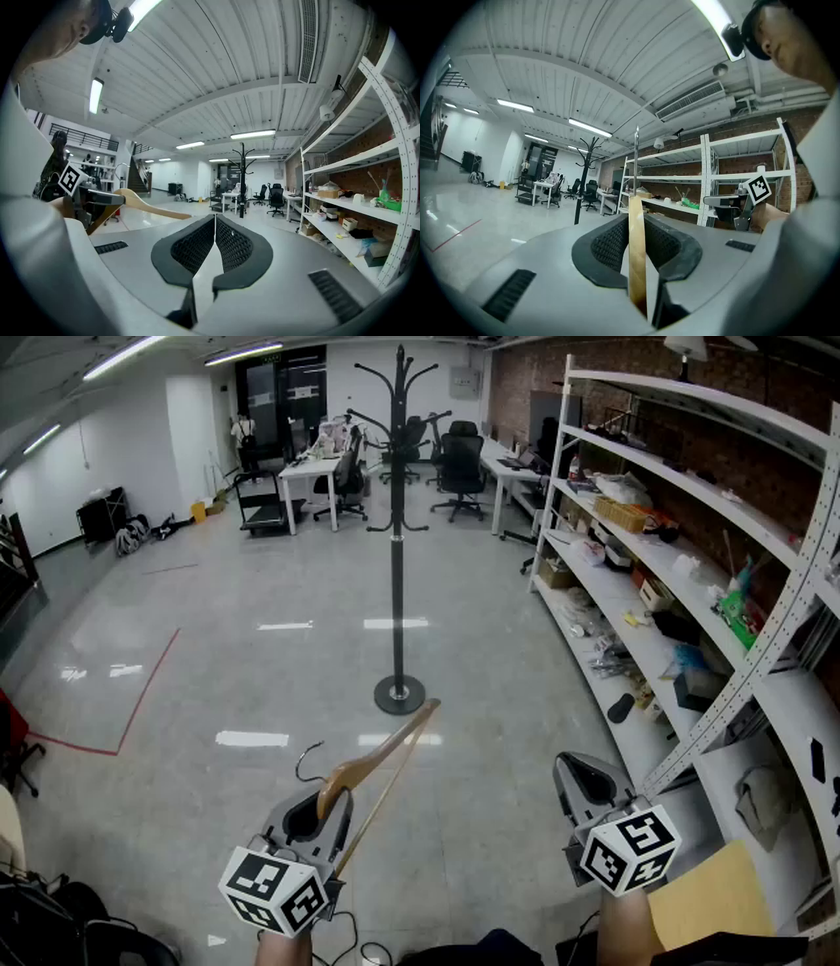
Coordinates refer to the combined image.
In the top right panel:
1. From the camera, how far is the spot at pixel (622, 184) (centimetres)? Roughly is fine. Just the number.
259
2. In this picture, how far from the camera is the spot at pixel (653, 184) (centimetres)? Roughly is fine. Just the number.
255
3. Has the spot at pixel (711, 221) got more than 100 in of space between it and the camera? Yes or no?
no
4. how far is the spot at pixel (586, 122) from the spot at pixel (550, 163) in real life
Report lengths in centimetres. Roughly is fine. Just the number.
429
